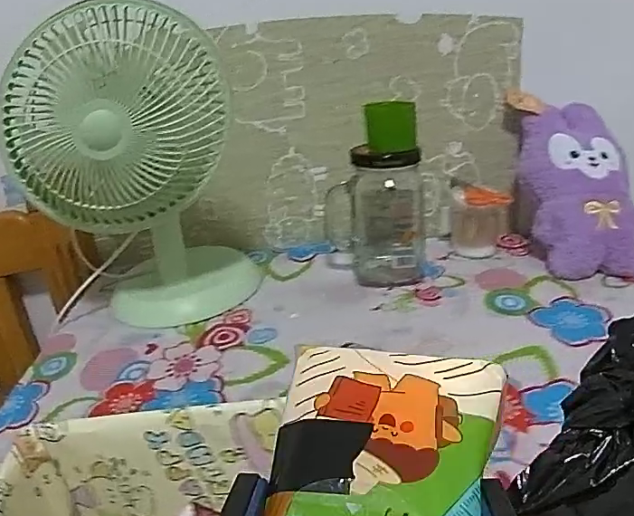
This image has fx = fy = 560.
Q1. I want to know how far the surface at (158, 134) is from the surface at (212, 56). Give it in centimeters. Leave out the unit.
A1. 7.6

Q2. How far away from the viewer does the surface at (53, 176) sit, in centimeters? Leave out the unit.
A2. 43.8

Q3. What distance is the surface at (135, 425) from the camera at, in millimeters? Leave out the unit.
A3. 242

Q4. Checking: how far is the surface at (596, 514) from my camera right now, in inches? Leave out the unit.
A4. 3.7

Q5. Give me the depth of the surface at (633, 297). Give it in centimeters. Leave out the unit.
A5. 50.4

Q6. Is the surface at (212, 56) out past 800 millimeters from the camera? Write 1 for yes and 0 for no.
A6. 0

